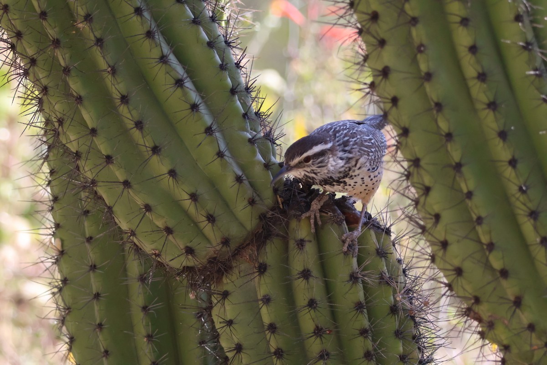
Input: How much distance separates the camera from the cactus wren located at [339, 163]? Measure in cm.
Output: approx. 63.9 centimeters
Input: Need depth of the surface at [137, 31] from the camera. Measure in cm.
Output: approx. 58.9 centimeters
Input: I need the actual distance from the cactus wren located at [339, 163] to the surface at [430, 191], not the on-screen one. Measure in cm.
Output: approx. 11.0 centimeters
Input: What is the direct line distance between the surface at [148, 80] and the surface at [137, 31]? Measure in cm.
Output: approx. 3.7 centimeters
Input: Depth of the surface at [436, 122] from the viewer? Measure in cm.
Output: approx. 53.6 centimeters
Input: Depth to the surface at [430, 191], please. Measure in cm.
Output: approx. 54.6 centimeters
